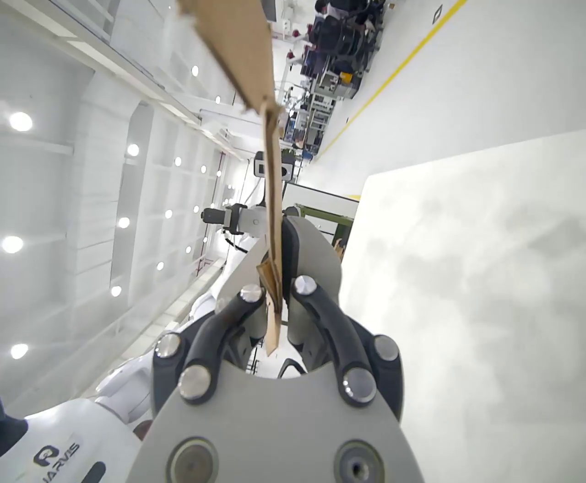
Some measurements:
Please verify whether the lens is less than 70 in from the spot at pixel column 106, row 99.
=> no
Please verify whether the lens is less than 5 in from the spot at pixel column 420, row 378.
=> no
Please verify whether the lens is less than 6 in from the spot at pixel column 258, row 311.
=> yes
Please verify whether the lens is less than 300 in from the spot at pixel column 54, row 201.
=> yes
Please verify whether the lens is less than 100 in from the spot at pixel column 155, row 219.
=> no
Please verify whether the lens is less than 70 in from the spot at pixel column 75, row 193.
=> no
